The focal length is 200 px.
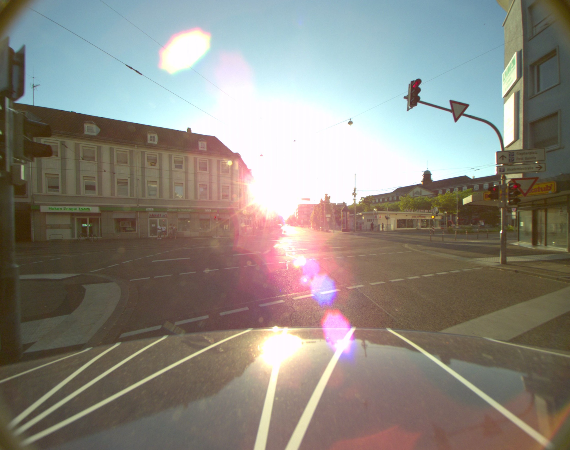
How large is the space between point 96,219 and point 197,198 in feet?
37.6

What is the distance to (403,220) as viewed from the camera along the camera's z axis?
44.3 metres

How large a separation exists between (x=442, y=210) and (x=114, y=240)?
224ft

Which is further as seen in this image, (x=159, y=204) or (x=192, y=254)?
(x=159, y=204)

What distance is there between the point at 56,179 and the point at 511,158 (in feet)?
117

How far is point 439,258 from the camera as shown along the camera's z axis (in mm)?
9803

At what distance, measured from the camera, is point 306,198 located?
3388 cm

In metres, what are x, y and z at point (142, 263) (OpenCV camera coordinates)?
(-6.35, 1.62, 8.84)

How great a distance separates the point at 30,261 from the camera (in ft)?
31.7

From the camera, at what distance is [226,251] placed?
12.2 m

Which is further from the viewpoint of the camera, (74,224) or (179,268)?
(74,224)

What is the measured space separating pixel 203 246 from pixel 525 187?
17.1 m

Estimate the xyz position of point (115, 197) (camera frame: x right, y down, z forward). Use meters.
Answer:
(-19.57, -3.37, 22.95)

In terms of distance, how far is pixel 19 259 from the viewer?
1010 centimetres

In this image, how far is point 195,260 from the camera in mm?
9323

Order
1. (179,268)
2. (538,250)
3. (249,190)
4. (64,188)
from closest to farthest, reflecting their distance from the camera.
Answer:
(179,268)
(538,250)
(64,188)
(249,190)

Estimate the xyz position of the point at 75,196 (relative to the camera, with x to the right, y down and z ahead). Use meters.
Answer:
(-22.67, -3.32, 21.55)

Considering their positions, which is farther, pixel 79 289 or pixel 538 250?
pixel 538 250

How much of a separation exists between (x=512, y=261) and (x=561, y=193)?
3.21 metres

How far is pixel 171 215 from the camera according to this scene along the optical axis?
25289mm

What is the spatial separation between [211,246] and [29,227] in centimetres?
2468

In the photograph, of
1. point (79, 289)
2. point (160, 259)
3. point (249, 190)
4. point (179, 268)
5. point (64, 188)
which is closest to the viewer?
point (79, 289)

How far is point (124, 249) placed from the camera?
13.5 metres
